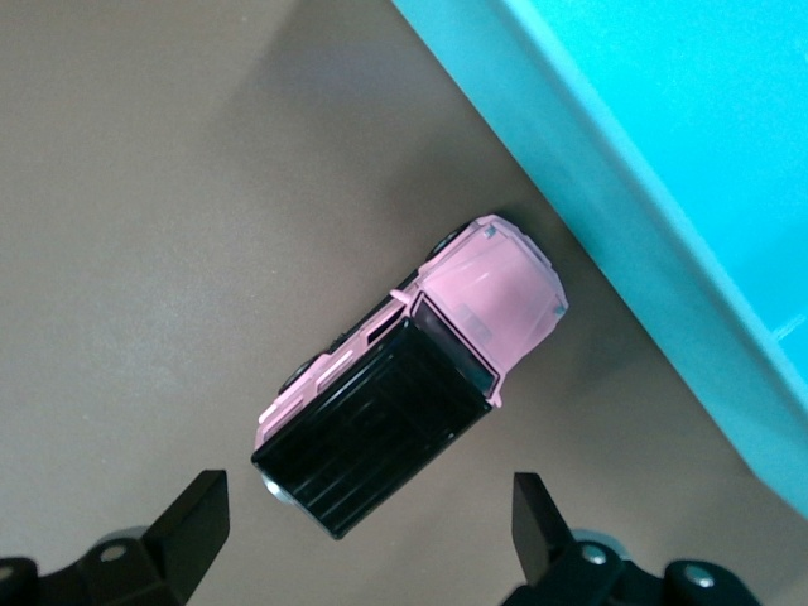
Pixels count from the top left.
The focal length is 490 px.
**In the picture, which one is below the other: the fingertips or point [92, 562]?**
Point [92, 562] appears below the fingertips in the picture.

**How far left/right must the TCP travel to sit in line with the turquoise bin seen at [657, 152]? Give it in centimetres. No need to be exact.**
11 centimeters to the right.

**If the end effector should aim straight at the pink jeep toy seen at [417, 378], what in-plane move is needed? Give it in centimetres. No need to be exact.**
1 centimeter to the right and 4 centimeters up.

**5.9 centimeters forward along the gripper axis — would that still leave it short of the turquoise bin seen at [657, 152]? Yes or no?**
No.

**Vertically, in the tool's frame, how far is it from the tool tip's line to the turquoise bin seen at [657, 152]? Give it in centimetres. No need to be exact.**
12 centimeters up.

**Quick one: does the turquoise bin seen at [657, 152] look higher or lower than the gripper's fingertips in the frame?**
The turquoise bin seen at [657, 152] is higher in the frame.

